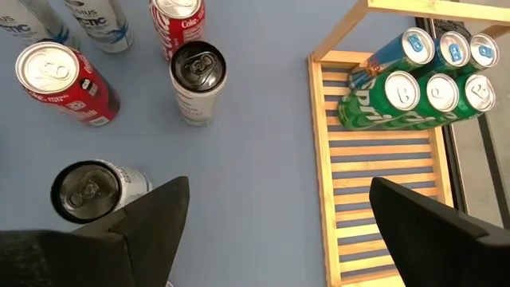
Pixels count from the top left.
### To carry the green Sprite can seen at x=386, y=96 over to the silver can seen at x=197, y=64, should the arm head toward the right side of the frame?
no

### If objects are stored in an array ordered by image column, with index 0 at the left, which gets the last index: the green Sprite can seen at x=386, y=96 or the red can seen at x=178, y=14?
the green Sprite can

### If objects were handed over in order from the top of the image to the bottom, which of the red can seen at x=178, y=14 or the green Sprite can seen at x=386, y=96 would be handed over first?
the red can

